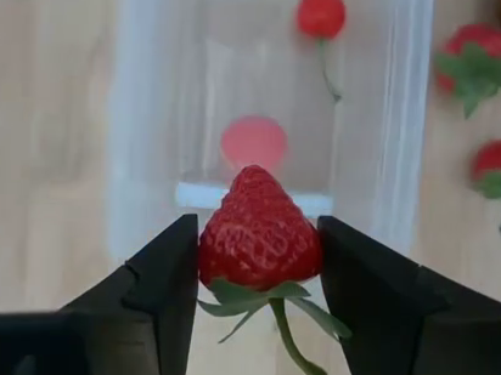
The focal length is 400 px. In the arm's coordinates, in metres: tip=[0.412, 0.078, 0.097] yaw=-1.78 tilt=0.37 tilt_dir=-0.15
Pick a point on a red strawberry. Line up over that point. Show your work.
Red strawberry: pixel (258, 236)
Where the gripper would land: (264, 237)
Error right in the picture ~ -0.003 m
Error up in the picture ~ 0.003 m
Picture right, in the arm's axes = (cos(yaw), sin(yaw)) = (cos(-1.78), sin(-1.78)) = (-0.208, -0.978)
Picture up, in the arm's axes = (-sin(yaw), cos(yaw)) = (0.978, -0.208)
Move = error right * picture right + error up * picture up = -0.003 * (-0.208, -0.978) + 0.003 * (0.978, -0.208) = (0.004, 0.002) m
New position = tip + move = (0.412, 0.078) + (0.004, 0.002) = (0.416, 0.080) m
Distance to move = sqrt(0.004**2 + 0.002**2) = 0.004 m
Already lined up (within 0.02 m)? 0.004 < 0.02, so yes
